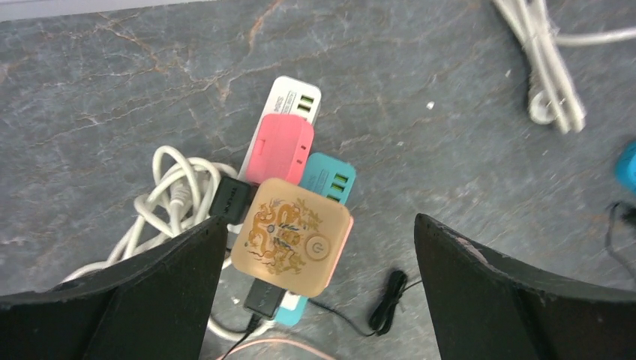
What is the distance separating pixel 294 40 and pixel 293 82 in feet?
0.225

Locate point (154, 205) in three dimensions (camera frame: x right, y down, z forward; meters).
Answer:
(-0.146, 0.021, 0.280)

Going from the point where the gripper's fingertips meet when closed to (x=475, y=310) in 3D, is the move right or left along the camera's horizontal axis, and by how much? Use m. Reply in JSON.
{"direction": "right", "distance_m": 0.044}

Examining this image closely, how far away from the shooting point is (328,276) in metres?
0.183

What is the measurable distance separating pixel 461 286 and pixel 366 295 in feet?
0.802

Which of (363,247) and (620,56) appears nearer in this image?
(363,247)

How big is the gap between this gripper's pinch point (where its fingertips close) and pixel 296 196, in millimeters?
38

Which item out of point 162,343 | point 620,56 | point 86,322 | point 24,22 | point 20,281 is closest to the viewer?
point 86,322

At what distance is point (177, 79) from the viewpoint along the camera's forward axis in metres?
0.344

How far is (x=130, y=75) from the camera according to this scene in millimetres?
342

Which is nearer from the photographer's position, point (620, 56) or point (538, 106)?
point (538, 106)

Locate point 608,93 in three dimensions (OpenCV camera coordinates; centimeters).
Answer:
(32.2, -9.9, 36.3)

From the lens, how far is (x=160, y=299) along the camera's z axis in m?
0.088

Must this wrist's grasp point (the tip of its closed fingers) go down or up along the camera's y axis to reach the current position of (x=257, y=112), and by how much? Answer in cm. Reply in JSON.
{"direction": "up", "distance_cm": 9.2}

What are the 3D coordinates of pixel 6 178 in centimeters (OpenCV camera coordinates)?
(-32.0, -0.3, 32.5)

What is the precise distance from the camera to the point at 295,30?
1.165 feet

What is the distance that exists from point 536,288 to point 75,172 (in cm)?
39.8

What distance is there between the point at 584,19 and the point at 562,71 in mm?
112

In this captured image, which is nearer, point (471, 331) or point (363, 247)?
point (471, 331)

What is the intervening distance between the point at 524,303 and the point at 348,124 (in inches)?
11.48

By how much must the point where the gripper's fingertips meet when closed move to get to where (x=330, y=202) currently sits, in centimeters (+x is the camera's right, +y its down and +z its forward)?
(0.6, -0.6, 3.8)

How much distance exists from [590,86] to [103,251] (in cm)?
55.3

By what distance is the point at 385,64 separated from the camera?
0.355 m

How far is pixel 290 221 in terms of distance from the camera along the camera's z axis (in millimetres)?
182

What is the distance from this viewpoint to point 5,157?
1.074 feet

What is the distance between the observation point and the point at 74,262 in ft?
1.046

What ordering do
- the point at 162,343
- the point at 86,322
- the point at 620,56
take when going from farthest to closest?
the point at 620,56
the point at 162,343
the point at 86,322
